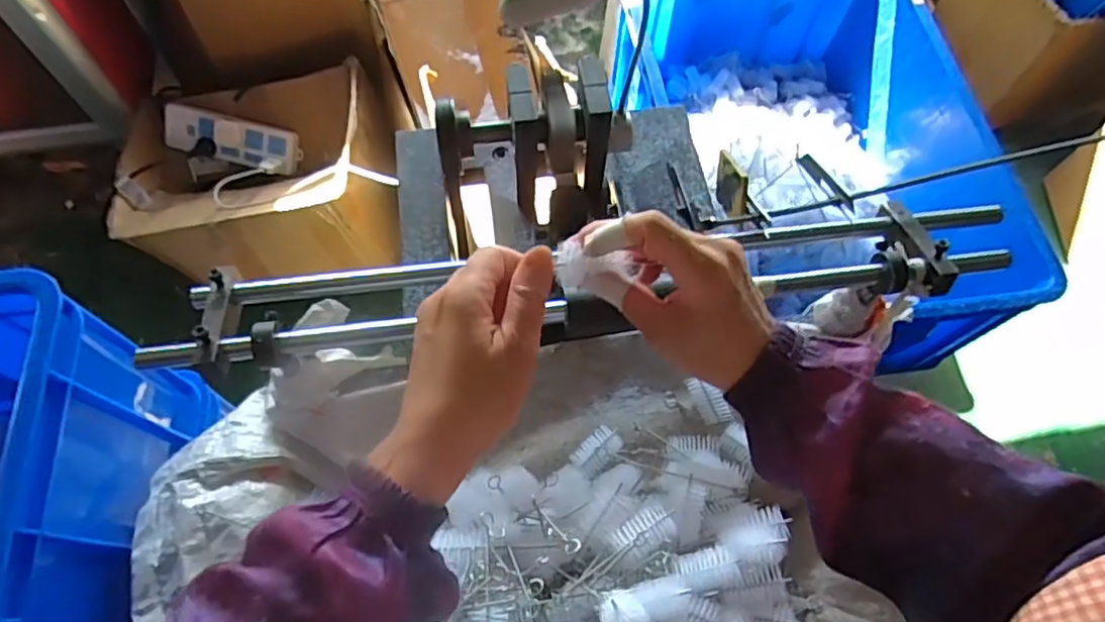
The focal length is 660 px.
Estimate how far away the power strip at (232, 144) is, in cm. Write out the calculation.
Edge pixels: (164, 122), (301, 157)
True size ≈ 25.7 cm
Size in the image = sqrt((301 - 164)^2 + (157 - 122)^2) = 141 px
Depth = focal length * true size / size in the image = 660 * 25.7 / 141 = 120.3 cm
